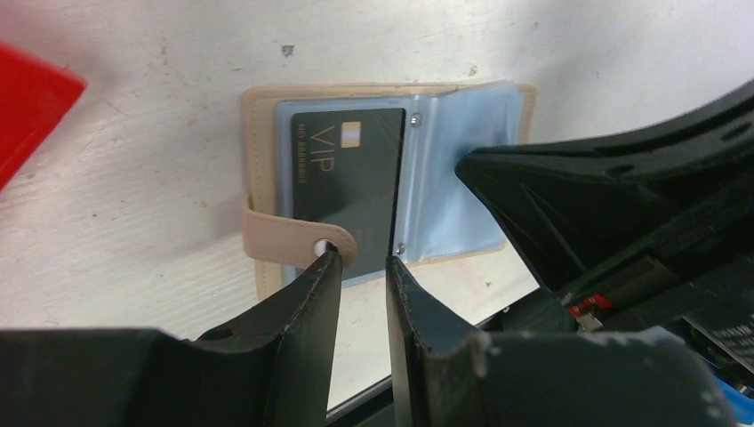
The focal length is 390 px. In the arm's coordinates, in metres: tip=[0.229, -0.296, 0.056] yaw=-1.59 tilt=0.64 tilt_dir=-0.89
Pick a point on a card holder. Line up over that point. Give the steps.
Card holder: at (281, 239)
Spot straight below the gripper: (324, 221)
Offset right in the picture ≈ -0.025 m
Offset up in the picture ≈ 0.005 m, ignoring height (the point only appears below the landing spot because of the viewpoint)
Picture right, in the arm's axes = (cos(yaw), sin(yaw)) = (cos(-1.59), sin(-1.59)) = (-0.019, -1.000)
Picture up, in the arm's axes = (-sin(yaw), cos(yaw)) = (1.000, -0.019)
Move = offset right × picture right + offset up × picture up = -0.025 × (-0.019, -1.000) + 0.005 × (1.000, -0.019) = (0.005, 0.025) m
New position = tip + move = (0.229, -0.296) + (0.005, 0.025) = (0.234, -0.271) m
Distance to move = √(0.005² + 0.025²) = 0.025 m
Lined up already (within 0.02 m)? 0.025 ≥ 0.02, so no
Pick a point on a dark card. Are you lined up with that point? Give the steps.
Dark card: at (347, 142)
Spot straight below the gripper: (324, 221)
Offset right in the picture ≈ 0.012 m
Offset up in the picture ≈ 0.036 m
Picture right, in the arm's axes = (cos(yaw), sin(yaw)) = (cos(-1.59), sin(-1.59)) = (-0.019, -1.000)
Picture up, in the arm's axes = (-sin(yaw), cos(yaw)) = (1.000, -0.019)
Move = offset right × picture right + offset up × picture up = 0.012 × (-0.019, -1.000) + 0.036 × (1.000, -0.019) = (0.036, -0.013) m
New position = tip + move = (0.229, -0.296) + (0.036, -0.013) = (0.265, -0.309) m
Distance to move = √(0.036² + (-0.013)²) = 0.038 m
Lined up (within 0.02 m)? 0.038 ≥ 0.02, so no
